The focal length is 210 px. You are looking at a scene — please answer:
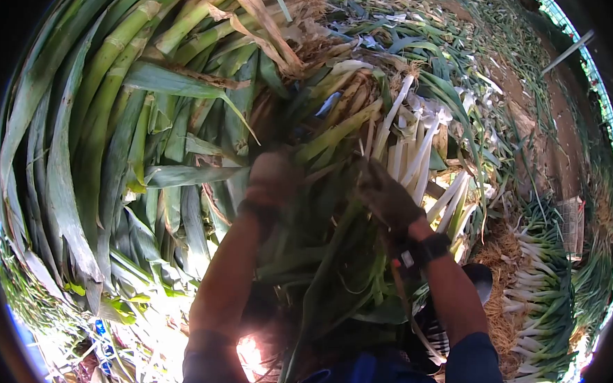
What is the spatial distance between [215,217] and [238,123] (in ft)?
0.571

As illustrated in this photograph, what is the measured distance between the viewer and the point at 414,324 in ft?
0.892

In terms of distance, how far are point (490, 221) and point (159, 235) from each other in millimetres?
1265

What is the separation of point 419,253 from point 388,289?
0.093 metres

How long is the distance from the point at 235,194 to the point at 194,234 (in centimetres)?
10.7

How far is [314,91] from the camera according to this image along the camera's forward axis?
51.3cm

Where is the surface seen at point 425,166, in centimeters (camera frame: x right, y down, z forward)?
(28.9, -6.2, 45.9)

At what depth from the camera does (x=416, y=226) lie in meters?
0.296

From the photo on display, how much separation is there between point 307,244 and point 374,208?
0.182m

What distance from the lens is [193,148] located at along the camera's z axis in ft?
0.935

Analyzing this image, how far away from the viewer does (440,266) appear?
0.859ft

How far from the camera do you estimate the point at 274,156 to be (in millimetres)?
362

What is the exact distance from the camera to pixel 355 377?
0.680 feet

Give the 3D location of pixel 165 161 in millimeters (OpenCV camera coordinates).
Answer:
(-208, -45, 262)

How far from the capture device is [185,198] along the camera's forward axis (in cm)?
32.8

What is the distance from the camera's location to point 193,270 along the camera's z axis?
41.1cm

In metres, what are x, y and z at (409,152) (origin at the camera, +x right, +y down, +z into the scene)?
(0.255, -0.098, 0.480)

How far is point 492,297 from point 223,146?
1079mm
